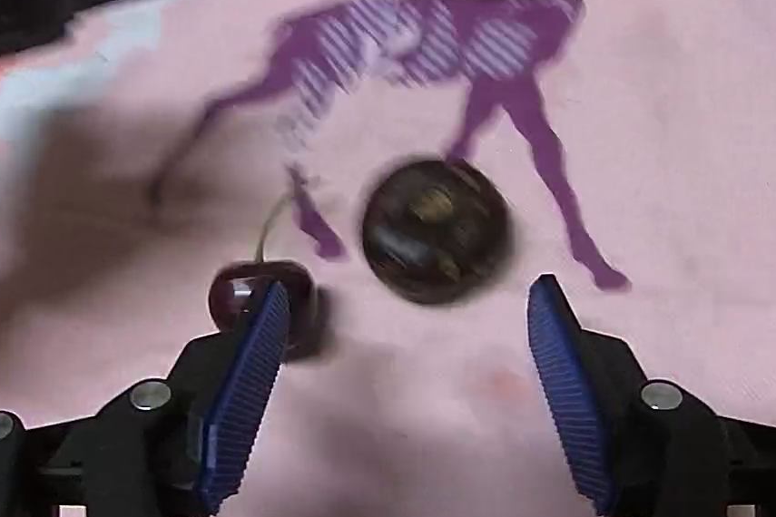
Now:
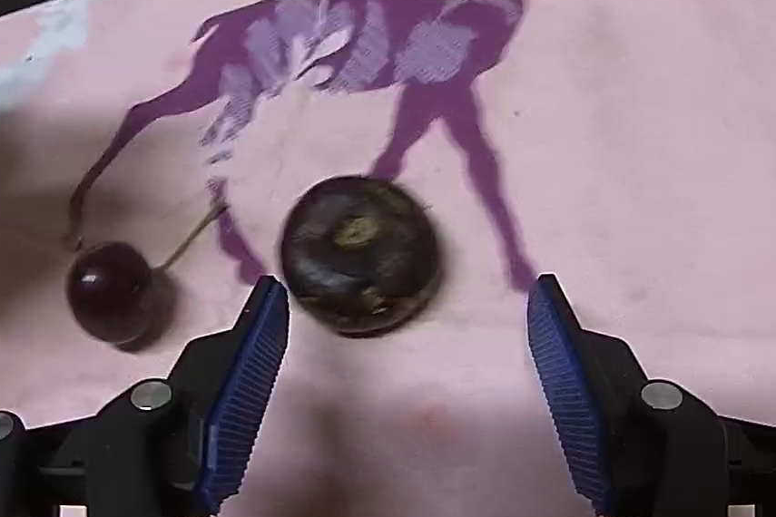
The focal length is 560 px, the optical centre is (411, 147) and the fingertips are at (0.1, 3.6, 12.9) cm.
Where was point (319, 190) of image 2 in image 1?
[396, 172]
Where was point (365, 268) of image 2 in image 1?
[440, 239]
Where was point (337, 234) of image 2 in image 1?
[414, 210]
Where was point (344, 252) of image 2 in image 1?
[421, 225]
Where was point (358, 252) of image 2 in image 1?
[434, 225]
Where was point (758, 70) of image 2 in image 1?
out of view
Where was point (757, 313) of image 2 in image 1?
out of view
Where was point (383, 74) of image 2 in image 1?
[451, 68]
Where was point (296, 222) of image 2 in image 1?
[375, 201]
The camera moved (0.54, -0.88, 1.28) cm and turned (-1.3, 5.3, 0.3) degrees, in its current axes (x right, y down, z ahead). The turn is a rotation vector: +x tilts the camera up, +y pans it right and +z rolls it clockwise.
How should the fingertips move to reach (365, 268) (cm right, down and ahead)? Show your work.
Same point in image 1: (440, 239)
Lens distortion: small
With the camera's turn undone = (440, 239) rotated by (1.3, -5.3, -0.3) degrees = (389, 226)
Parallax in y = 226 - 268 = -42 px
Pixels from centre = 226 - 147 = 79 px
Depth = (focal length · move down - pixels from centre · move ahead) / parallax = (560 · (-0.88) - 79 · 1.28) / (-42) = (-492.8 - 101.12) / (-42) = -593.92 / (-42) = 14.1 cm
Right of the camera = (x - centre x) · depth / focal length = (365 - 411) · 14.1 / 560 = -1.2 cm
Down from the camera = (y - centre y) · depth / focal length = (268 - 147) · 14.1 / 560 = 3.0 cm
Offset = (right, down, depth) - fingertips = (-1.2, 3.0, 14.1) - (0.1, 3.6, 12.9) = (-1.3, -0.6, 1.2) cm
If I closed now, would that point be between the fingertips? maybe
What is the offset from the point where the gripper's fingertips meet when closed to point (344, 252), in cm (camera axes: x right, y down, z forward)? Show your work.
Same point in image 1: (421, 225)
Lens distortion: small
With the camera's turn undone = (421, 225) rotated by (1.3, -5.3, -0.3) degrees = (370, 212)
Parallax in y = 212 - 252 = -40 px
Pixels from centre = 212 - 147 = 65 px
Depth = (focal length · move down - pixels from centre · move ahead) / parallax = (560 · (-0.88) - 65 · 1.28) / (-40) = (-492.8 - 83.2) / (-40) = -576 / (-40) = 14.4 cm
Right of the camera = (x - centre x) · depth / focal length = (344 - 411) · 14.4 / 560 = -1.7 cm
Down from the camera = (y - centre y) · depth / focal length = (252 - 147) · 14.4 / 560 = 2.7 cm
Offset = (right, down, depth) - fingertips = (-1.7, 2.7, 14.4) - (0.1, 3.6, 12.9) = (-1.8, -0.9, 1.5) cm
If I closed now, would that point be between the fingertips? no
